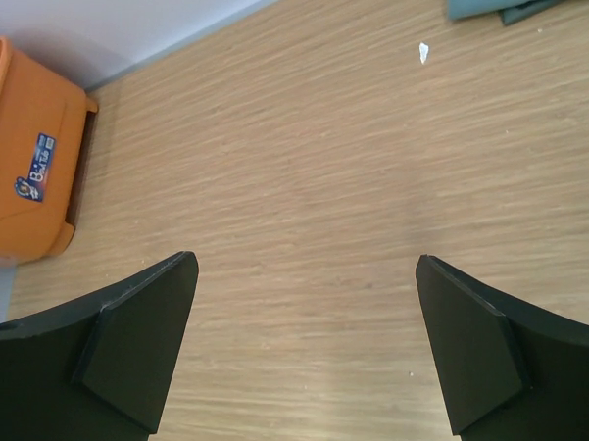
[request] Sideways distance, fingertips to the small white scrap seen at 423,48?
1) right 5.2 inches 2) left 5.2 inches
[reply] 1)
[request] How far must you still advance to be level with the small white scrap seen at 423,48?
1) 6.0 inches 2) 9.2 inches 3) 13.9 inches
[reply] 3)
